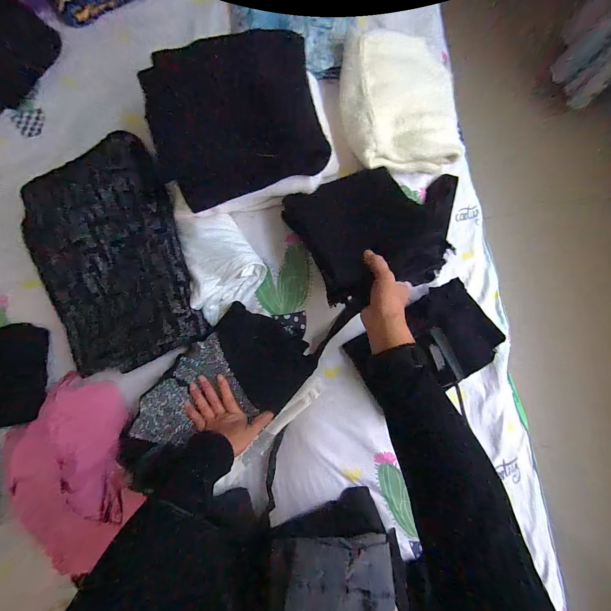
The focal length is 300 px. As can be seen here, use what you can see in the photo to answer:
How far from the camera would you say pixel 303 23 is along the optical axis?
0.565 m

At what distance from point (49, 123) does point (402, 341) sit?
85.5 cm

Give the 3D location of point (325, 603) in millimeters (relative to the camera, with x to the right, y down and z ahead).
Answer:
(28, 423, 421)

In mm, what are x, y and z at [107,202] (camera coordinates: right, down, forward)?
(-357, -186, 534)

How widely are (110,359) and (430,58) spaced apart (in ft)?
2.662

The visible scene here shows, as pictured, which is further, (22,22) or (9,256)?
(9,256)

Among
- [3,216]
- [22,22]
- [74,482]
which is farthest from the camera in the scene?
[3,216]

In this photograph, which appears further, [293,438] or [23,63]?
[23,63]

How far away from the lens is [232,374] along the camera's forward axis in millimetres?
518

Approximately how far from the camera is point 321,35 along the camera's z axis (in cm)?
56.6

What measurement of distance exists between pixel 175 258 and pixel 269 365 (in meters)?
0.256

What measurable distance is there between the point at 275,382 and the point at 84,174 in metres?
0.503

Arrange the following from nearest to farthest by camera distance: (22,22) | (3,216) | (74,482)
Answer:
1. (74,482)
2. (22,22)
3. (3,216)

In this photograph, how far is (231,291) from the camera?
55.0 centimetres

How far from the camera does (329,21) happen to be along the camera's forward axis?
56.8 cm

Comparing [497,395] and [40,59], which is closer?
[497,395]

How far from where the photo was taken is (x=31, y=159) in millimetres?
649

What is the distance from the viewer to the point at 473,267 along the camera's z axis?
0.574m

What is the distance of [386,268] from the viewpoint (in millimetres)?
416

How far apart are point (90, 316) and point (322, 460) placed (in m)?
0.484

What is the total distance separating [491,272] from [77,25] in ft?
3.303

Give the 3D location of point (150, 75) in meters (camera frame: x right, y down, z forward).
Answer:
(-0.244, -0.362, 0.466)

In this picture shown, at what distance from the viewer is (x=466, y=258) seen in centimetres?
57.3
